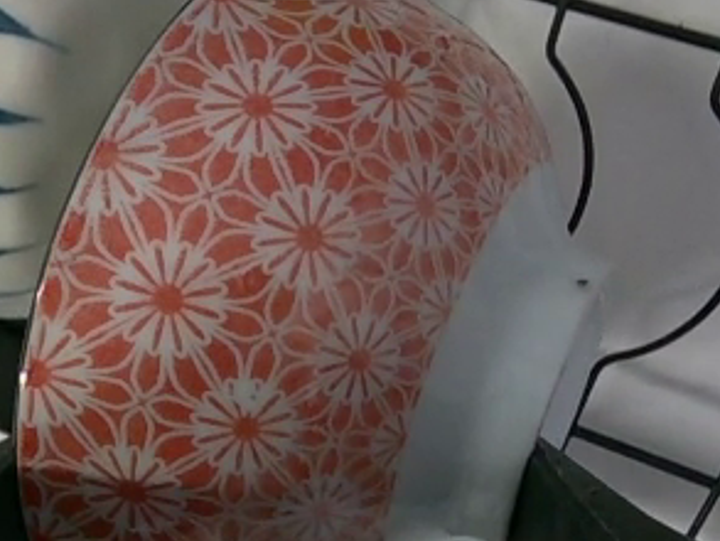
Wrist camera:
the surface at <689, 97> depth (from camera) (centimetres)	23
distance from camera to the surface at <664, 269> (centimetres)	23
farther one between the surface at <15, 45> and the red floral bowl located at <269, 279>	surface at <15, 45>
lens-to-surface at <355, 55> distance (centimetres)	12
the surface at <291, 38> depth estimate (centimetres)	12
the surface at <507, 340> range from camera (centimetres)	13
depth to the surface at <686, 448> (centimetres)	24
